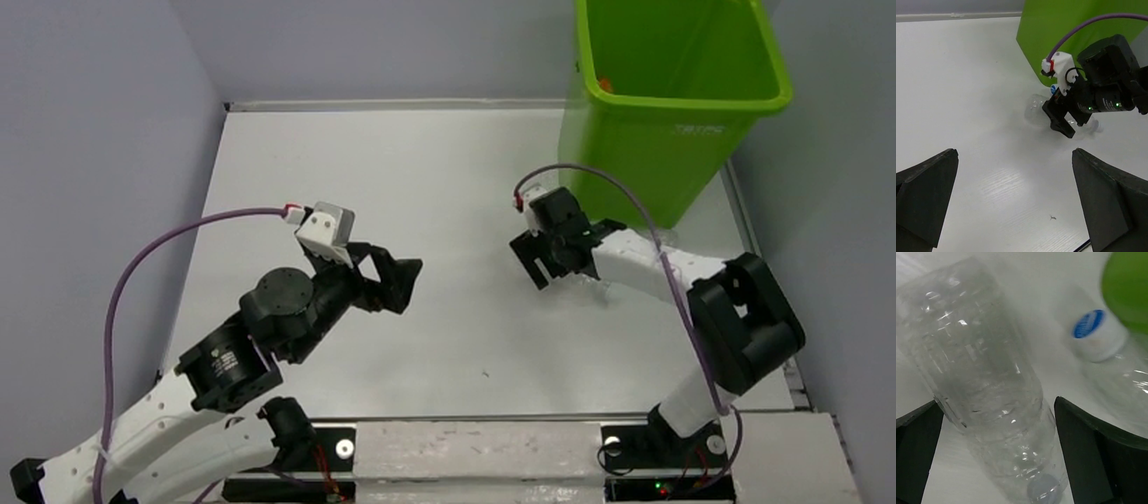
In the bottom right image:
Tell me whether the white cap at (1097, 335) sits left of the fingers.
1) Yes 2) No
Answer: 2
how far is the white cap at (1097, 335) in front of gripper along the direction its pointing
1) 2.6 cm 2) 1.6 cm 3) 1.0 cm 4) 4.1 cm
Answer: 1
